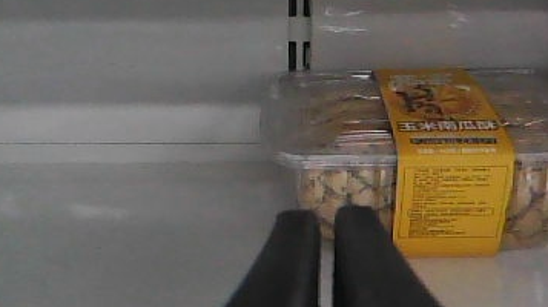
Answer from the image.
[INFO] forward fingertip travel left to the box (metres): 0.37
